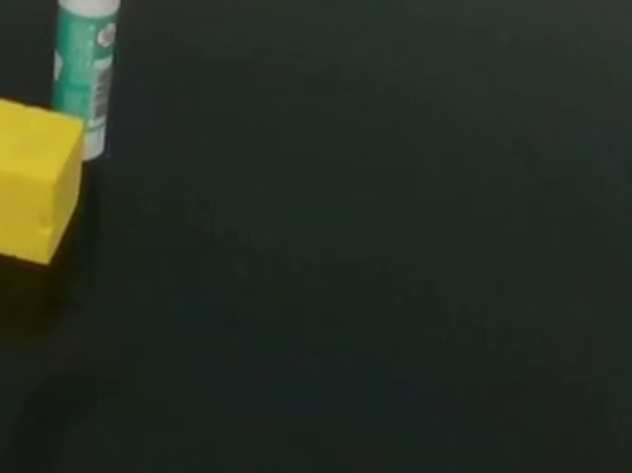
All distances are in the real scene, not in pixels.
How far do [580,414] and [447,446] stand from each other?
0.04 meters

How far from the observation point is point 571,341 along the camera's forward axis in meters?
0.37

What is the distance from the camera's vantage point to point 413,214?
39.4cm

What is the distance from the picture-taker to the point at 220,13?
0.46 m

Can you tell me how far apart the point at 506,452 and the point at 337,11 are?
20.2 centimetres

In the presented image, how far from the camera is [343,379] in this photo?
0.34m

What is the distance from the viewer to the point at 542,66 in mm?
471

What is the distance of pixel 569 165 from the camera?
42.8cm

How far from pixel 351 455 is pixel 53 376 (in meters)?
0.08

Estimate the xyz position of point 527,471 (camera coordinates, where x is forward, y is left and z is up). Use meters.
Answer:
(0.328, -0.053, -0.060)

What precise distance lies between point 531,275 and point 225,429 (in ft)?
0.38

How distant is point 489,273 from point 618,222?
5.6 cm

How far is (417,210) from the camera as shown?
1.298ft

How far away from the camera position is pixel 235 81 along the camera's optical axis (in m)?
0.43

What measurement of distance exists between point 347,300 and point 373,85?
108 millimetres

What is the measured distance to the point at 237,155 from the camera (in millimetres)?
398

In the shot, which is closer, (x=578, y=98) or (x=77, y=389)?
(x=77, y=389)

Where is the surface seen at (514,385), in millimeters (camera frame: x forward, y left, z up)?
(349, -54, -40)

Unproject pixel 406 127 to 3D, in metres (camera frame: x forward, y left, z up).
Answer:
(0.427, -0.030, 0.037)

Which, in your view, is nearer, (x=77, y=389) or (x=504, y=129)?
(x=77, y=389)
